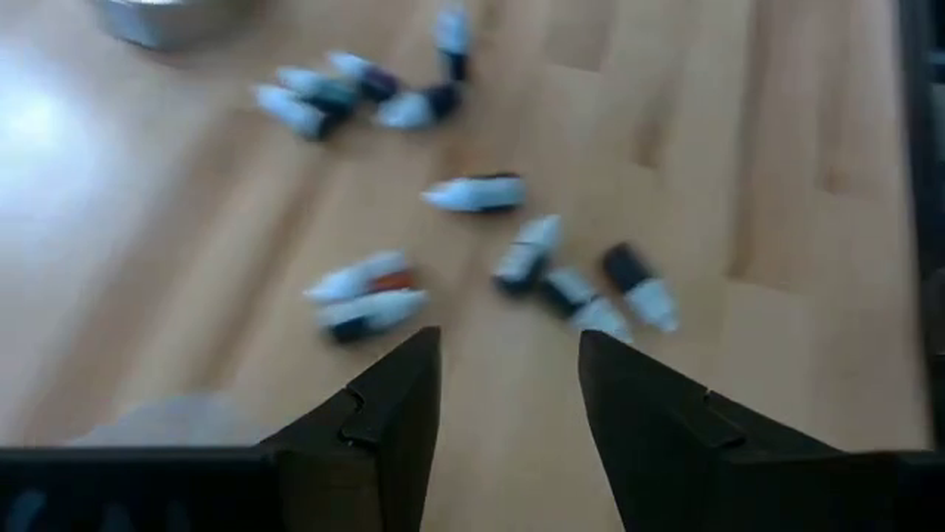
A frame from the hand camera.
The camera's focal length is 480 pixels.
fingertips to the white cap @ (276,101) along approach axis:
0.196m
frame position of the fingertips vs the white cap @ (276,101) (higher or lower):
lower
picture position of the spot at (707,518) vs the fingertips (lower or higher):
lower
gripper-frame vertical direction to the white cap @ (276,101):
up
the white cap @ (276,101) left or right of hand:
left
